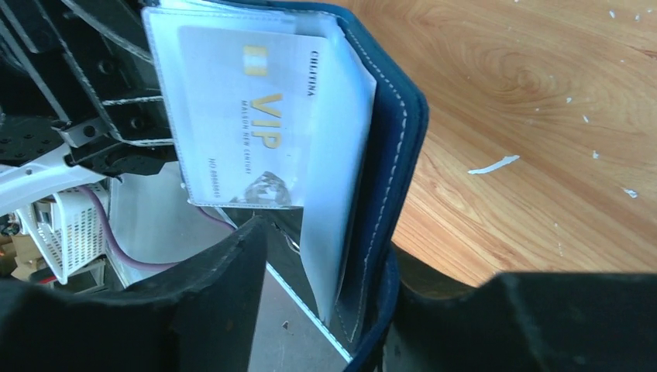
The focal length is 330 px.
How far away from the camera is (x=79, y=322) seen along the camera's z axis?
0.043 metres

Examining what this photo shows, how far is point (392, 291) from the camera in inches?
2.81

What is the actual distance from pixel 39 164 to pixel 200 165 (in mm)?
277

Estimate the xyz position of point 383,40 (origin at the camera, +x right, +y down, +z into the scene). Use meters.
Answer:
(0.046, -0.112, 0.259)

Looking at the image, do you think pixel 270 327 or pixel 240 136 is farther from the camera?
pixel 270 327

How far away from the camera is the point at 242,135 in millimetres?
128

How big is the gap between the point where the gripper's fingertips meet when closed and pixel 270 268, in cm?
27.1

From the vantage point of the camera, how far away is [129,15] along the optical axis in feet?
0.465

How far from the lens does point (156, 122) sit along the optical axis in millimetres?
180

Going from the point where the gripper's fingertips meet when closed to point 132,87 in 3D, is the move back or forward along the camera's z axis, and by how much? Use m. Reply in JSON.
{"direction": "forward", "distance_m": 0.019}

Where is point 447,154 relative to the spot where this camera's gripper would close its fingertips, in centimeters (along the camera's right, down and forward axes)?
(9.6, -4.0, 9.4)

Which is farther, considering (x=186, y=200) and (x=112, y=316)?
(x=186, y=200)

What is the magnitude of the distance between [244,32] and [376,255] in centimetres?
7.9

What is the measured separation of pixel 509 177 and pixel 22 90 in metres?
0.335

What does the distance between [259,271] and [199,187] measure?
45 millimetres

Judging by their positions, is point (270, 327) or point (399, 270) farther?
point (270, 327)

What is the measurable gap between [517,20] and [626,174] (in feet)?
0.354

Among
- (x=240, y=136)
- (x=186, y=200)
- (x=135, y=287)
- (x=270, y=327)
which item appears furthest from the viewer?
(x=186, y=200)

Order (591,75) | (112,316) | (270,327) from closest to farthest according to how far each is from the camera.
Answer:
(112,316) < (591,75) < (270,327)

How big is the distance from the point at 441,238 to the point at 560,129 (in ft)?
0.358

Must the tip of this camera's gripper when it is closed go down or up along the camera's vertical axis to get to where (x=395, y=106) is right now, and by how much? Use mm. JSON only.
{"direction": "up", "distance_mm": 37}

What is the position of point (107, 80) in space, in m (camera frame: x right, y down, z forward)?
(-0.107, -0.050, 0.161)

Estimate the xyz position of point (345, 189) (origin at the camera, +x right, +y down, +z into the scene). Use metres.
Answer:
(0.006, 0.002, 0.104)

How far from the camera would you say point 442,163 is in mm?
247

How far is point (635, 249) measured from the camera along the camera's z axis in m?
0.184

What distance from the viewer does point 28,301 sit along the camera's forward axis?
0.036m

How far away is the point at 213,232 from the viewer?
475 mm
